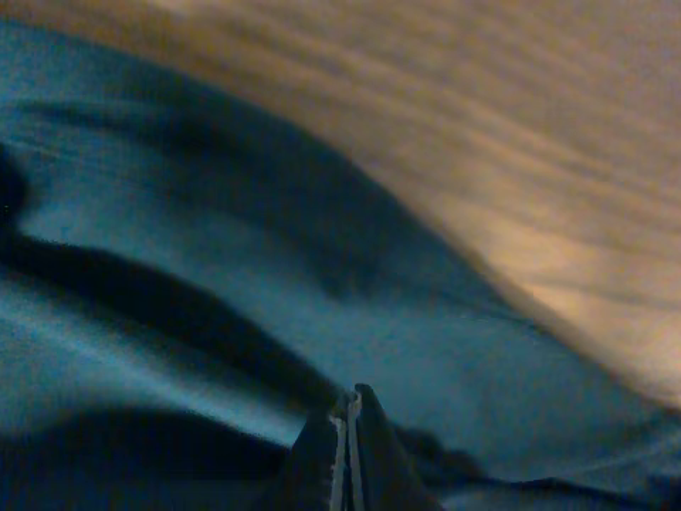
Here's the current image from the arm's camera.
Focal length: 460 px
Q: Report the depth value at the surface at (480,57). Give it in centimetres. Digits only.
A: 11.4
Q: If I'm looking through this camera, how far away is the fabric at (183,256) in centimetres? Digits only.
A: 11.9
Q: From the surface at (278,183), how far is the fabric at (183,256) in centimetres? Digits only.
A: 3.1
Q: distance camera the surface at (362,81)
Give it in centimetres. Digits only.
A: 10.9
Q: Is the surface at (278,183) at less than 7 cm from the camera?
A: no
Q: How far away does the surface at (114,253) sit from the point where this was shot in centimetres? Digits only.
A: 11.5
